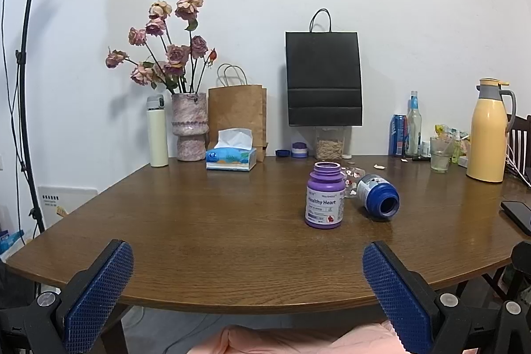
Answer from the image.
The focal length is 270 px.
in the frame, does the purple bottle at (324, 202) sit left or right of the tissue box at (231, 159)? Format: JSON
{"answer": "right"}
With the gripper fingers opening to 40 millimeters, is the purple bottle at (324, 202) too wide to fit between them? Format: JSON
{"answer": true}
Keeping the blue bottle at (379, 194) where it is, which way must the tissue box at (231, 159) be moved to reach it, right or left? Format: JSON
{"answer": "right"}
